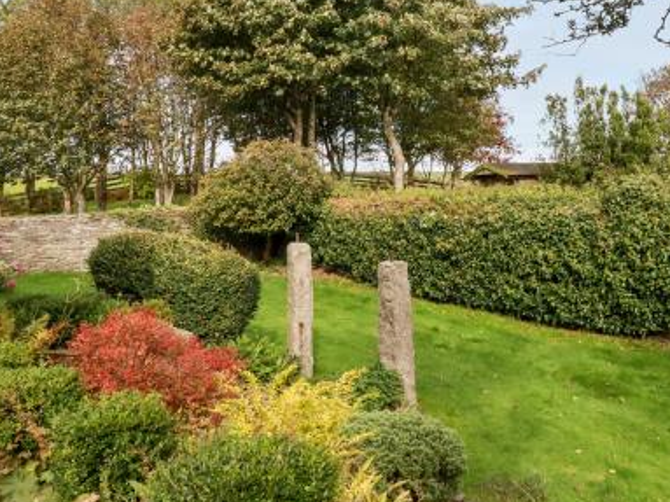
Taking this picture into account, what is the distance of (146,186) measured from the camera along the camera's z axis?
3688 centimetres

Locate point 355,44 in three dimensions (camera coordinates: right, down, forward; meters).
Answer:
(0.84, -7.96, 22.03)

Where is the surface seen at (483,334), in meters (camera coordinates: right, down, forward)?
(2.93, 1.62, 11.35)

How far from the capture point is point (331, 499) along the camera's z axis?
3832 mm

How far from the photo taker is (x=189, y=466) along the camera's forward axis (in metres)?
3.85

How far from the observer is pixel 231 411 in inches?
201

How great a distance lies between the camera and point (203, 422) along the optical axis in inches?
219

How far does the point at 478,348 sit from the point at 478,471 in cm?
419

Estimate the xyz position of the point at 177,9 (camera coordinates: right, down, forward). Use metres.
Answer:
(-6.33, -9.95, 24.47)

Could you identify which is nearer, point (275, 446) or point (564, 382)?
point (275, 446)

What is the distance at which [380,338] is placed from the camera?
7678mm

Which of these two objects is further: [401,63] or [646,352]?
[401,63]

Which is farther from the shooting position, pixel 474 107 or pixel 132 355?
pixel 474 107

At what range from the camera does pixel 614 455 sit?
6700 mm

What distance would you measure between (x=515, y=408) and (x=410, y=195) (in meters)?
8.37

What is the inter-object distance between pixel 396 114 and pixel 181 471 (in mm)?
26252

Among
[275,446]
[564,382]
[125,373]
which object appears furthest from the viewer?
[564,382]

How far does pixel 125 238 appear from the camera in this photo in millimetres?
12757

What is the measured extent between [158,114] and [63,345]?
22.2m

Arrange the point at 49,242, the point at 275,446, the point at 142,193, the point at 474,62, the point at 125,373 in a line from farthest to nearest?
1. the point at 142,193
2. the point at 474,62
3. the point at 49,242
4. the point at 125,373
5. the point at 275,446

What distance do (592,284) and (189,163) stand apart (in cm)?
2588

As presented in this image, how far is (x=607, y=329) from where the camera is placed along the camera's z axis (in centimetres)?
1091

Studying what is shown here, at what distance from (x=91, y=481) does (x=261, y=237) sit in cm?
1482
